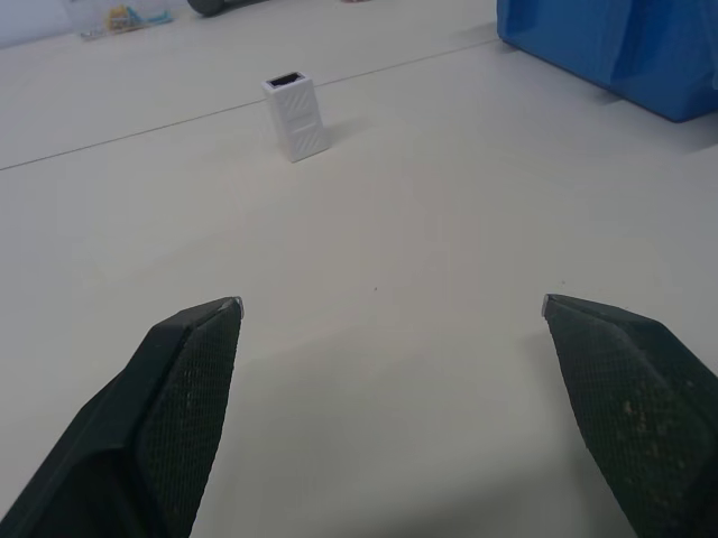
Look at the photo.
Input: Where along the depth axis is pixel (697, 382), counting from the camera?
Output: The depth is 6.2 centimetres.
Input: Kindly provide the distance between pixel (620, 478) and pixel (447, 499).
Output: My estimate is 3.2 centimetres.
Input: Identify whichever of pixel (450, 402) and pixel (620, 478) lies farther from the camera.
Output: Pixel (450, 402) sits farther back.
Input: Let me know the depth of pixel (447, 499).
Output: Its depth is about 8.8 centimetres.
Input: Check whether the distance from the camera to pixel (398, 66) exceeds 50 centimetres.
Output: Nope
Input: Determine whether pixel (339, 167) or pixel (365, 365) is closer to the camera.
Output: Pixel (365, 365).
